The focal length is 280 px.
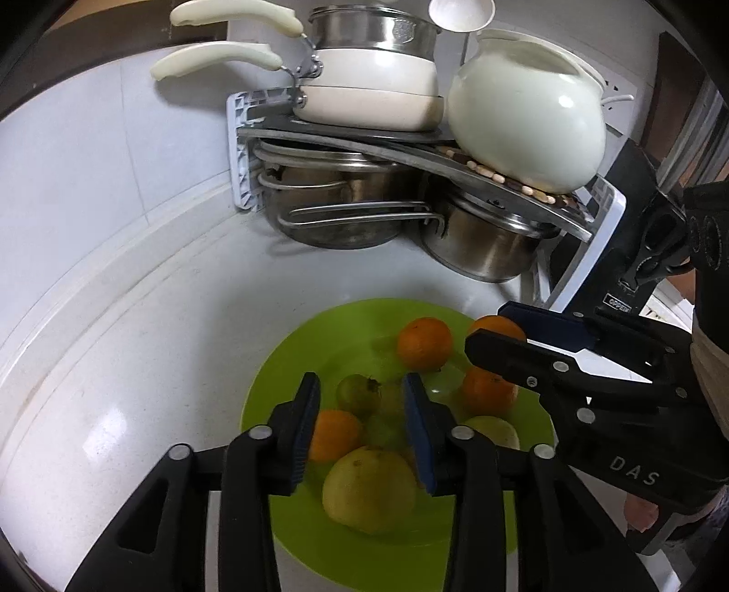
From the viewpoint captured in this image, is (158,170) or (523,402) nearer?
(523,402)

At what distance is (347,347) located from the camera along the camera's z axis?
0.21 meters

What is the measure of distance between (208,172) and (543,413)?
43.0 centimetres

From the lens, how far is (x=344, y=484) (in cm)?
11.1

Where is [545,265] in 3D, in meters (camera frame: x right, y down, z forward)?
(0.237, -0.056, 0.302)

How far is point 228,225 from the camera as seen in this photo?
32.4 cm

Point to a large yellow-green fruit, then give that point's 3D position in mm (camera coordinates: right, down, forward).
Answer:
[368, 489], at (3, 82, 109)

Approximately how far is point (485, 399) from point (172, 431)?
0.22m

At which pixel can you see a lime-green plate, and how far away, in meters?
[273, 387], 0.172 meters

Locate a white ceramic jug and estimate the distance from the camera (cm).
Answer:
(528,123), 14.0 cm

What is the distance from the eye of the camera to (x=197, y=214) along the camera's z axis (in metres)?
0.28

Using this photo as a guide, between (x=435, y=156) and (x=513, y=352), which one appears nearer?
(x=513, y=352)

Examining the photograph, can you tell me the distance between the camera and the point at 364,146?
0.21 metres

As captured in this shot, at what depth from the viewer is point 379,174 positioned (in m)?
0.24

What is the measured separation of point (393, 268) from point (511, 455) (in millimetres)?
246

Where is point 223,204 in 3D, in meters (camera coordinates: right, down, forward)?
(-0.180, -0.136, 0.315)

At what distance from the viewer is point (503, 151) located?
0.553 feet

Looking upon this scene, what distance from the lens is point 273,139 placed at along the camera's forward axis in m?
0.24

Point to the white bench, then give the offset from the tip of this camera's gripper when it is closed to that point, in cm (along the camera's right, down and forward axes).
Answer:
[137, 364], offset (-19.1, 1.2, 4.9)

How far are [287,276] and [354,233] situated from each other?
0.273 feet

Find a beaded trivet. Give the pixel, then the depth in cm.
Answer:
(510, 182), 18.5 cm

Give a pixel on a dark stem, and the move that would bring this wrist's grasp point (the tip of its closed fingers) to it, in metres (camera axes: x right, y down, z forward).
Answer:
(372, 384), offset (0.007, 0.012, 0.040)

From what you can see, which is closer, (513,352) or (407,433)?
(513,352)
